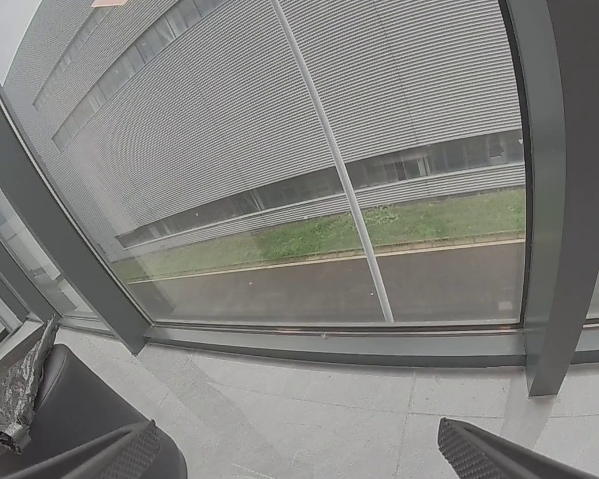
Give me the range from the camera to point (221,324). 1.043 metres or so.
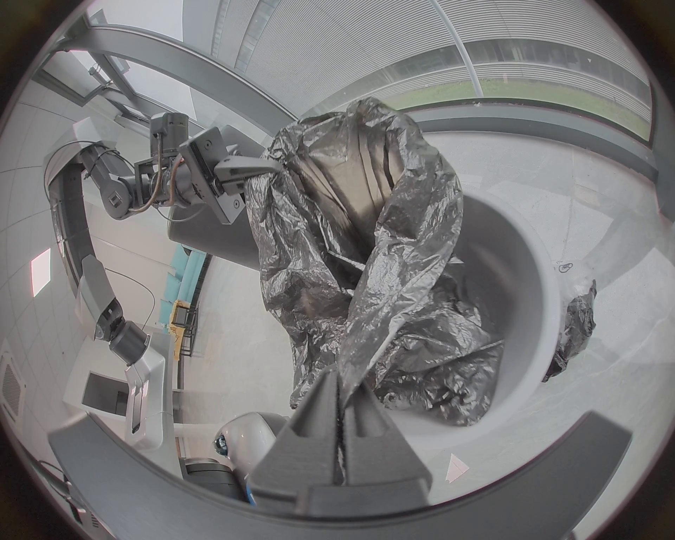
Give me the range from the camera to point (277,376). 0.667 metres or so.
